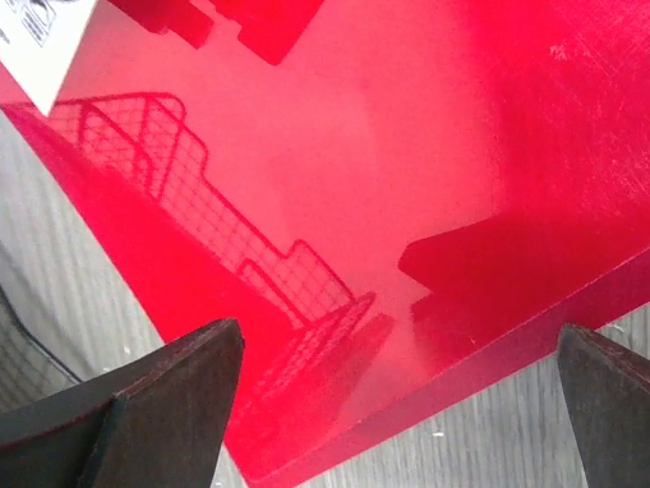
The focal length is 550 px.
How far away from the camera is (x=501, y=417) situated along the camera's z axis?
16.1cm

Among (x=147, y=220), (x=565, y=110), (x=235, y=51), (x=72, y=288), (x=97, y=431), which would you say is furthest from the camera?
(x=72, y=288)

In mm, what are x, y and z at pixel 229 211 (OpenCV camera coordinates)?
(-35, -12, 216)

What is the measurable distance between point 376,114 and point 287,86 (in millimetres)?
35

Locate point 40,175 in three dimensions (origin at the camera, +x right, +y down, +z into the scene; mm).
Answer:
(-139, -33, 298)

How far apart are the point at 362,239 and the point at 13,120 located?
202 mm

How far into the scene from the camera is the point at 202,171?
0.725ft

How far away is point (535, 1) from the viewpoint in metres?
0.131

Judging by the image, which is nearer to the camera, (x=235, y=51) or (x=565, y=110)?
(x=565, y=110)

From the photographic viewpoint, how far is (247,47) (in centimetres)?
19.3

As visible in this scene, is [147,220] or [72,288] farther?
[72,288]

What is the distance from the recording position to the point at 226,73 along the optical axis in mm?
202

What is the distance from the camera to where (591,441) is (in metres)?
0.117

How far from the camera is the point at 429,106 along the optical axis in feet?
0.509

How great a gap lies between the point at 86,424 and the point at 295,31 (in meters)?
0.135

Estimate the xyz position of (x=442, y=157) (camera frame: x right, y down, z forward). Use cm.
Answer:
(3.4, -2.5, 15.6)

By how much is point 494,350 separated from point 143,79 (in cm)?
17.0

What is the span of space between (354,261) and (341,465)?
82 mm

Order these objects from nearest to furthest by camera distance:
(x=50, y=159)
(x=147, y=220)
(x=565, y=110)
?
(x=565, y=110), (x=147, y=220), (x=50, y=159)

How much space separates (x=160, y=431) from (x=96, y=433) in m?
0.021

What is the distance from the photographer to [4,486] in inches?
2.67

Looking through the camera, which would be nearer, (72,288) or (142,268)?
(142,268)

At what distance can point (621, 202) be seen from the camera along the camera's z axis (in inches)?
5.03
